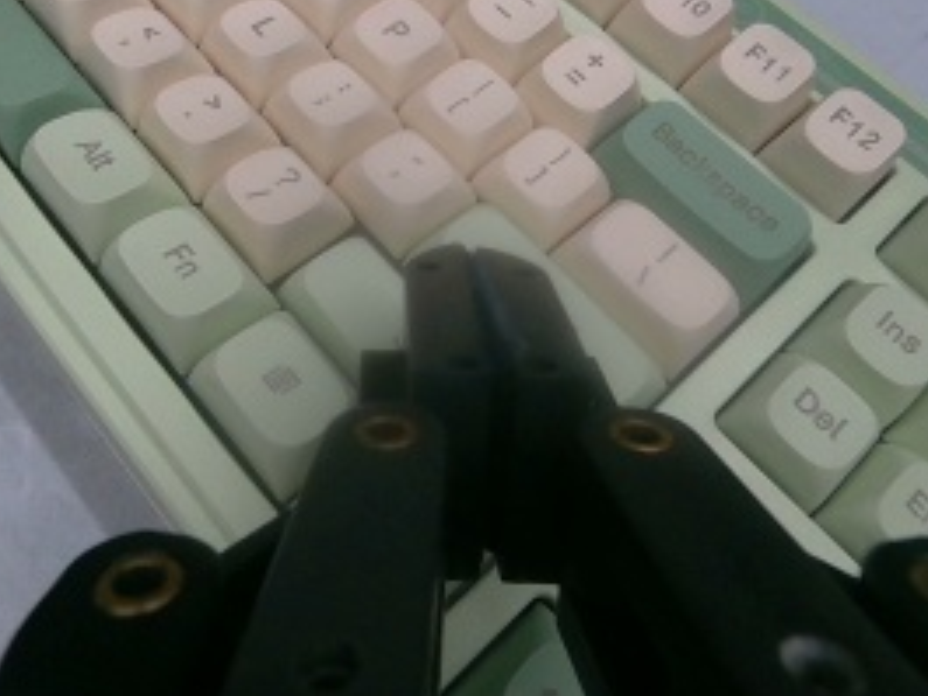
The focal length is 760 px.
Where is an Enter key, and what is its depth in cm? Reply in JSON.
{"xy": [677, 169], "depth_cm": 12.5}
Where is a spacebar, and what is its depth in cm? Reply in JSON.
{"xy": [12, 75], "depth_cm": 12.2}
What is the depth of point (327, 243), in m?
0.12
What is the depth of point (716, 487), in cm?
6.4
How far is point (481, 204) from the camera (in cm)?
12.4
